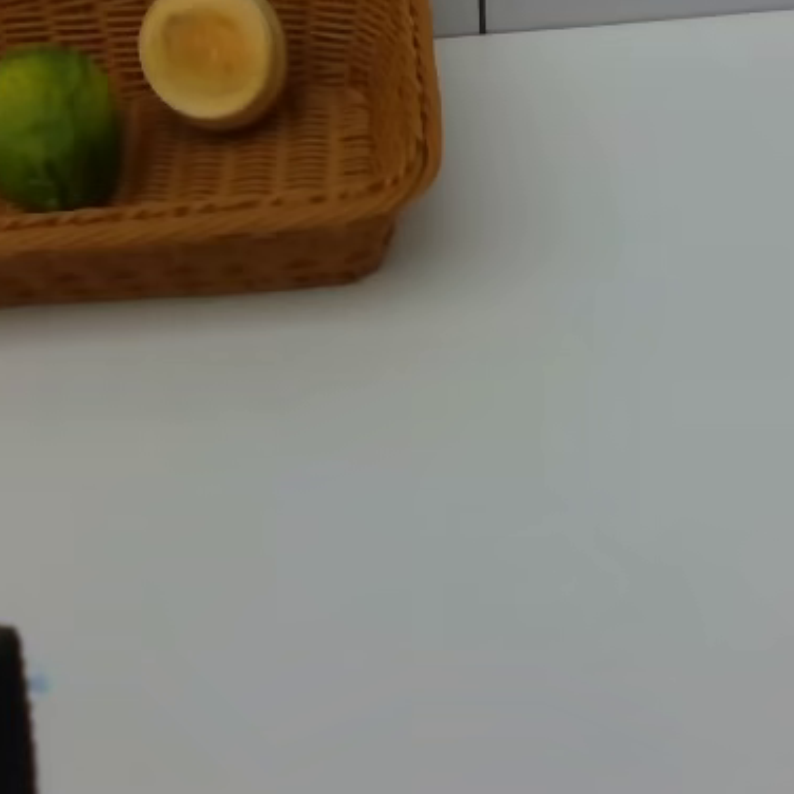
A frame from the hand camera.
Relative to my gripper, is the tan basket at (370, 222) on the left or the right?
left
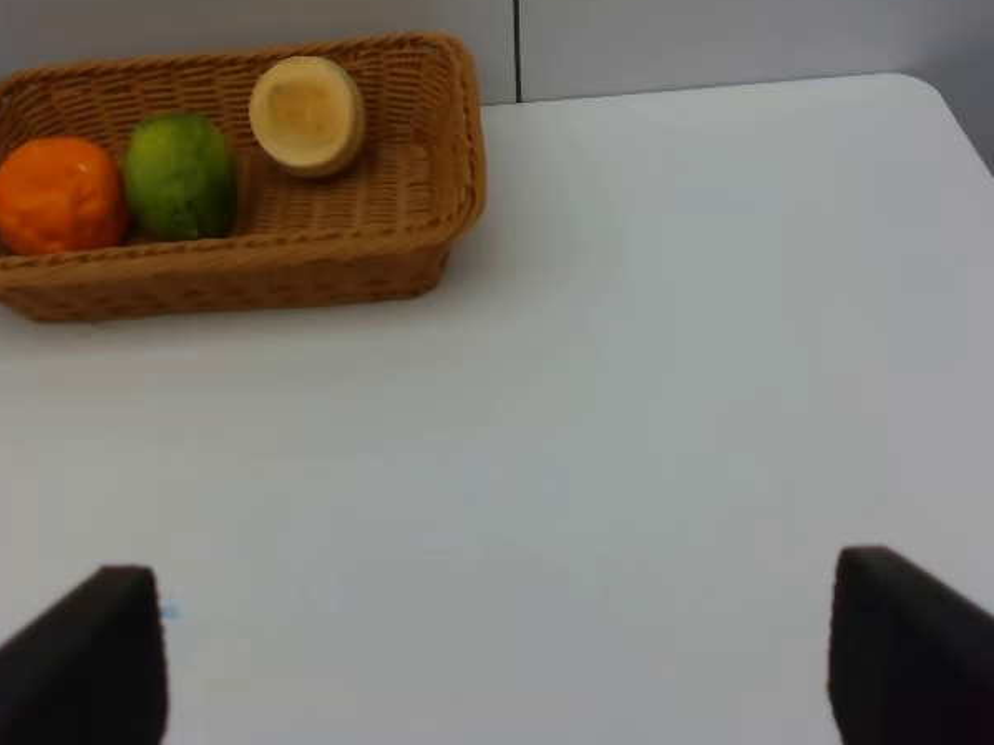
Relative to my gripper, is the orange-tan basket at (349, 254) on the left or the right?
left
